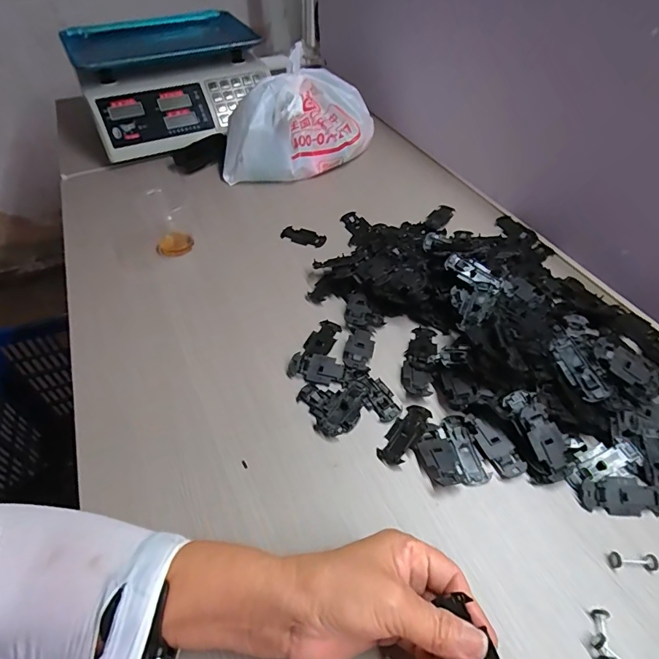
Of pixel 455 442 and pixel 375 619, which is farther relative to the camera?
pixel 455 442

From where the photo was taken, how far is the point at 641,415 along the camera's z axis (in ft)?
1.270

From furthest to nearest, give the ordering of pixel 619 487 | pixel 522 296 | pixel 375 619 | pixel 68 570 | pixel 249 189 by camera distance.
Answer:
pixel 249 189
pixel 522 296
pixel 619 487
pixel 68 570
pixel 375 619

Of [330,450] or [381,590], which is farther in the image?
[330,450]

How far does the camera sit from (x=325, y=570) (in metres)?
0.255

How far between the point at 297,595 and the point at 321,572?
0.018 m

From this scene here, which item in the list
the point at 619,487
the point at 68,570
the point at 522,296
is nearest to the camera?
the point at 68,570

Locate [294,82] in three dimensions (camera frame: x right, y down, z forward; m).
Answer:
(-0.056, -0.401, 0.688)

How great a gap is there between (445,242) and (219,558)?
423 mm

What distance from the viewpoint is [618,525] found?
0.345m

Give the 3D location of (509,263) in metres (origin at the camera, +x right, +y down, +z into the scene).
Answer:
(0.227, -0.083, 0.535)

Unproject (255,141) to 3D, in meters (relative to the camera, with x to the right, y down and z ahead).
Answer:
(-0.115, -0.292, 0.661)

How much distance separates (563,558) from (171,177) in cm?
75.9

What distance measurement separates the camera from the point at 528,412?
376 mm

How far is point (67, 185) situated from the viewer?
2.340ft

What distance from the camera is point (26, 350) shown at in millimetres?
997

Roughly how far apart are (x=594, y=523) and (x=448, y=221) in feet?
1.392

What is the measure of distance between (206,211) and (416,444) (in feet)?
1.673

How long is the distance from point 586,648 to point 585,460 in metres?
0.142

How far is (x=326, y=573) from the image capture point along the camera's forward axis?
25.3 centimetres

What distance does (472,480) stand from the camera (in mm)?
368

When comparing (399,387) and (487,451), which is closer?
(487,451)

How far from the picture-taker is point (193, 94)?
30.08 inches
